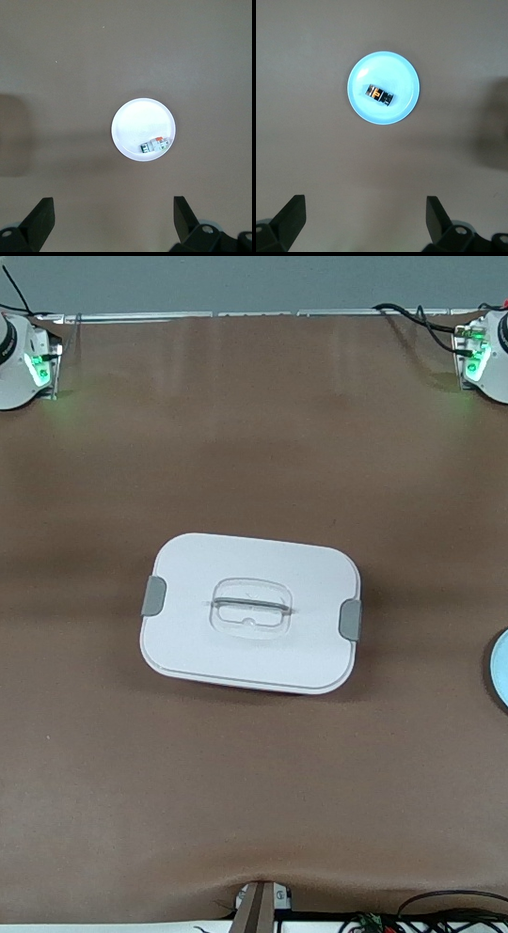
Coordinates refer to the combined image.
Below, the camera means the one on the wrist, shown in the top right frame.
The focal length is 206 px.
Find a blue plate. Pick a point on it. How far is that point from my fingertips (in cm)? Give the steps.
Where the fingertips would meet: pixel (365, 207), depth ≈ 16.4 cm
Blue plate: pixel (383, 87), depth ≈ 54.5 cm
Forward = object depth - fingertip depth = 54.5 - 16.4 = 38.1 cm
Right of the fingertips ≈ 2.3 cm
Down from the fingertips ≈ -17.3 cm
Total distance = √(forward² + right² + down²) = √(38.1² + 2.3² + (-17.3)²) = 41.9 cm
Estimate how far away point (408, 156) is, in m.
0.59
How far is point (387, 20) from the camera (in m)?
0.51
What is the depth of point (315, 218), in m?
0.65
